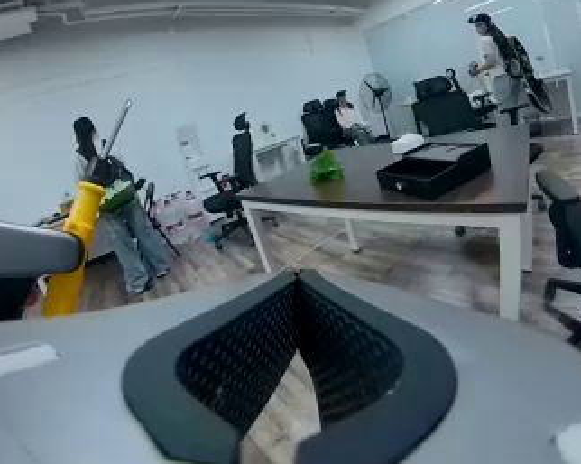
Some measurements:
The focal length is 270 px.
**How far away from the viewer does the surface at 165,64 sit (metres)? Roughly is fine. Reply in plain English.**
The surface at 165,64 is at a depth of 2.8 m.

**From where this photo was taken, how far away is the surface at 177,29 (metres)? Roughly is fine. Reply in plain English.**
The surface at 177,29 is at a depth of 2.8 m.

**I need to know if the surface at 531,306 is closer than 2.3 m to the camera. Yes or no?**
Yes

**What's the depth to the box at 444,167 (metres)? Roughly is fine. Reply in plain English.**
The scene depth at the box at 444,167 is 0.7 m.

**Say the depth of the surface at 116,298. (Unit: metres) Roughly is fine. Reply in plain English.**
The surface at 116,298 lies at roughly 2.2 m from the camera.

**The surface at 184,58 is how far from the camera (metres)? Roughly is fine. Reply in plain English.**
Looking through the camera, the surface at 184,58 is about 3.0 m away.

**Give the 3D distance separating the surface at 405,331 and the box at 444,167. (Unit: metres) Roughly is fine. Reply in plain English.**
The distance from the surface at 405,331 to the box at 444,167 is 0.7 m.

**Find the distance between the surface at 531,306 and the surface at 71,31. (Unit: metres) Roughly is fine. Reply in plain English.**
Between the surface at 531,306 and the surface at 71,31, the distance is 4.7 m.

